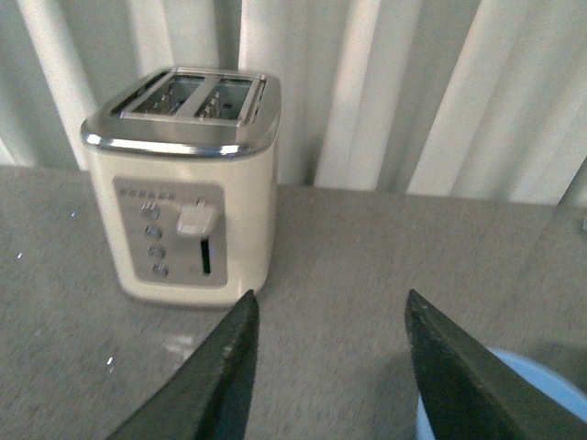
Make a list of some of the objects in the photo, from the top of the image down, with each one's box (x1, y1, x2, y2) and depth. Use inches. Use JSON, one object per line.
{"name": "white curtain", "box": [0, 0, 587, 206], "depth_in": 20.3}
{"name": "cream toaster", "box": [81, 68, 281, 306], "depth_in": 10.2}

